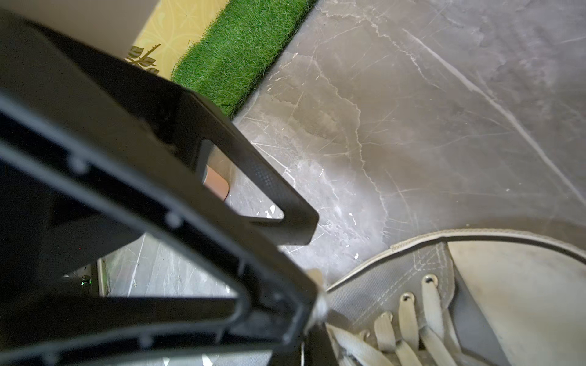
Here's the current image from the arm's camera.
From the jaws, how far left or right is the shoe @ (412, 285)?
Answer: Right 7 cm.
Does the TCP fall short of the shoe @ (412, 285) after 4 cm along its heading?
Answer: Nope.
